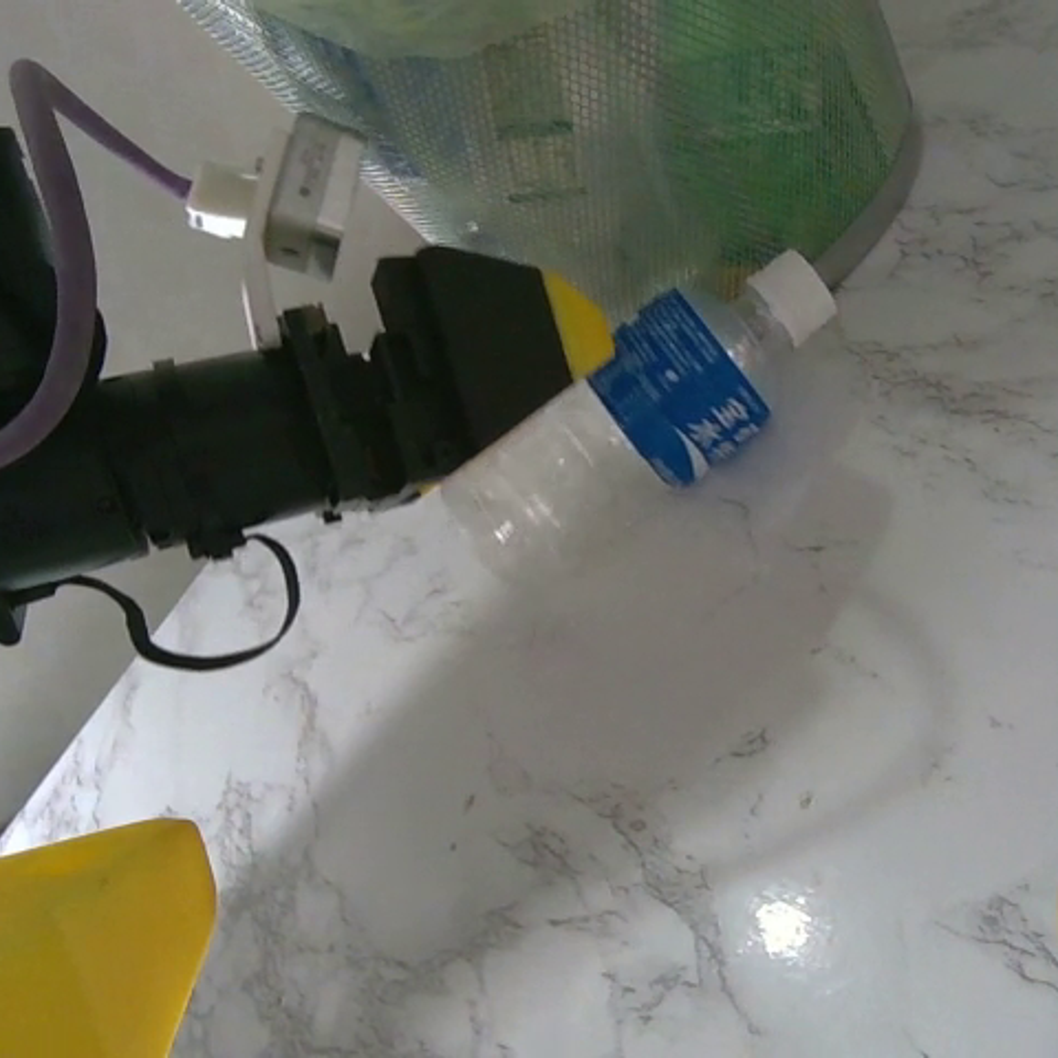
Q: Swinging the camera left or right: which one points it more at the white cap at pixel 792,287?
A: right
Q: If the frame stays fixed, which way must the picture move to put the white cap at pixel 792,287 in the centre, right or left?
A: left
